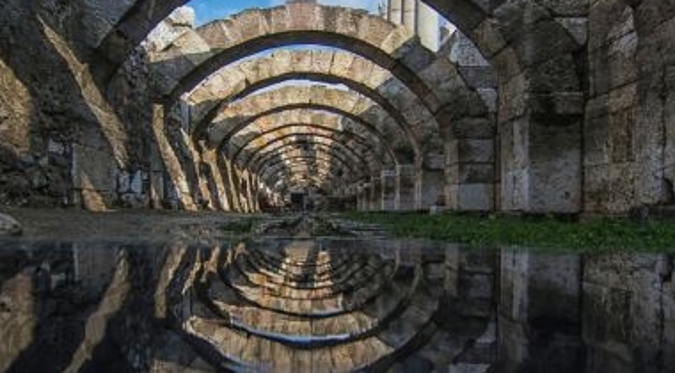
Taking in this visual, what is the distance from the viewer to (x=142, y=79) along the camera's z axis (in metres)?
10.1

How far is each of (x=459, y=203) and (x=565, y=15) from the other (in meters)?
3.71

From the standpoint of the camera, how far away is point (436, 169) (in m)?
14.5

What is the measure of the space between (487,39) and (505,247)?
488cm

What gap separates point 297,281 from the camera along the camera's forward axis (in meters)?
2.25

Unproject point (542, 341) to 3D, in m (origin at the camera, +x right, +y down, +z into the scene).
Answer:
(0.45, 0.35, 1.33)

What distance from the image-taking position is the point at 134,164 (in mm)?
9538

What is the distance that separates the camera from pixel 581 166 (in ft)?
24.2

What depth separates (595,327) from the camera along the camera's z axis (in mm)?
1450

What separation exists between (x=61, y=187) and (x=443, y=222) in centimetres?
458

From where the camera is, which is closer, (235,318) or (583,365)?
(583,365)

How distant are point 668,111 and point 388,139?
39.6ft

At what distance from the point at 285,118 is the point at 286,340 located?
60.1ft

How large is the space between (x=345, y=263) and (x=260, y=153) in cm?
2287

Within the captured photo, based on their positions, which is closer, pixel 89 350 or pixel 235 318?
pixel 89 350

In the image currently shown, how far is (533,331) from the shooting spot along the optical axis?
1432 mm

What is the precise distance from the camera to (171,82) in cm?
1071

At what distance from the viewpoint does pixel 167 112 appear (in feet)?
38.2

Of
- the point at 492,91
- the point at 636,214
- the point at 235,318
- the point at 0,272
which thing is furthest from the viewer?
the point at 492,91

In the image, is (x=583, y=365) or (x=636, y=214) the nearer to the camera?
(x=583, y=365)

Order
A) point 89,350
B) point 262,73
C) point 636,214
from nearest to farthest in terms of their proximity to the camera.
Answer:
point 89,350 → point 636,214 → point 262,73

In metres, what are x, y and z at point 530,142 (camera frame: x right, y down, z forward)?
(2.32, -0.52, 7.36)

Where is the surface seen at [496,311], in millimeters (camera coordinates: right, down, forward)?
(449, 359, 1697)
